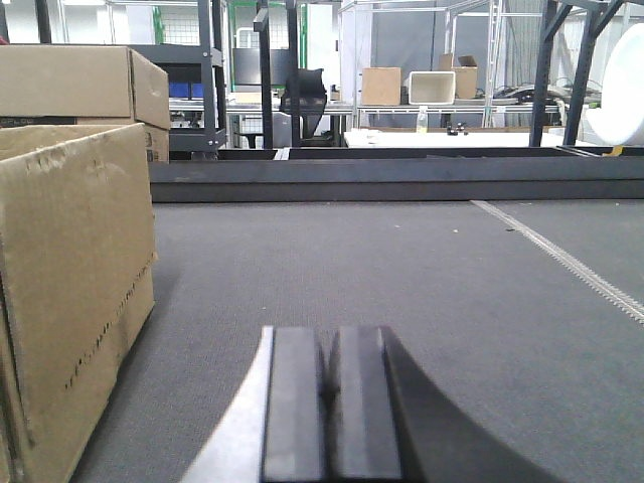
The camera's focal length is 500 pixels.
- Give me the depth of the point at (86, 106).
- 963 millimeters.
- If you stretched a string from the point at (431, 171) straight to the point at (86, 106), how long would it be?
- 682 millimeters.
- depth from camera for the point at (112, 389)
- 403 millimeters.
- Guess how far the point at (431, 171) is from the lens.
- 996 millimeters.
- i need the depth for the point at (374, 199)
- 1012 millimeters.
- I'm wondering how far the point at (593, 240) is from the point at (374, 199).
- 403 millimeters.
